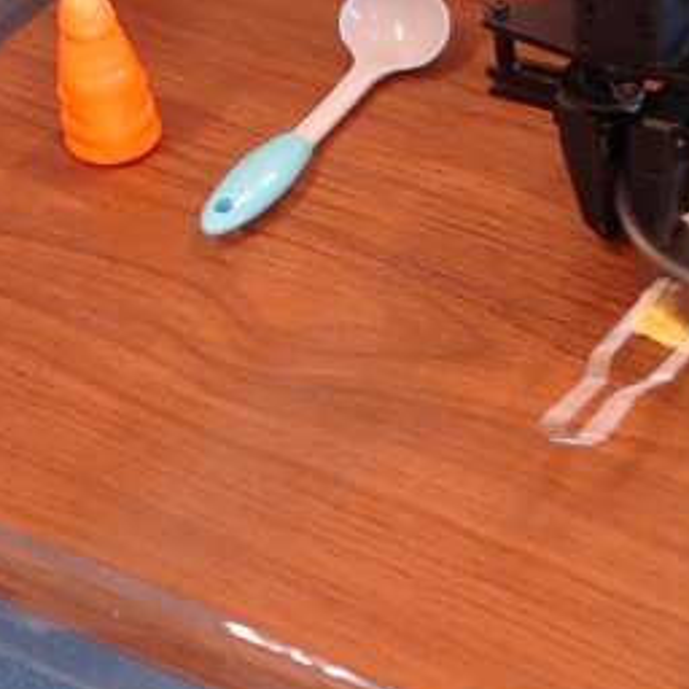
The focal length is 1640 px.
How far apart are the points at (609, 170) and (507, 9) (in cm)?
5.7
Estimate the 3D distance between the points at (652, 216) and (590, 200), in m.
0.021
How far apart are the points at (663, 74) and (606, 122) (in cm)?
3.0
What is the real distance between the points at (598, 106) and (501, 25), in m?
0.037
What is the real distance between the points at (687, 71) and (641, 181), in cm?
3.9
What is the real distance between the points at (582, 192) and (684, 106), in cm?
4.7
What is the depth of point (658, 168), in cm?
47.1
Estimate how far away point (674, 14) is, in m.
0.448
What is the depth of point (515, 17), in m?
0.481
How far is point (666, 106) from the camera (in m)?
0.465
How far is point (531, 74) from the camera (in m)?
0.490
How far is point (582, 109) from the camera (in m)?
0.474
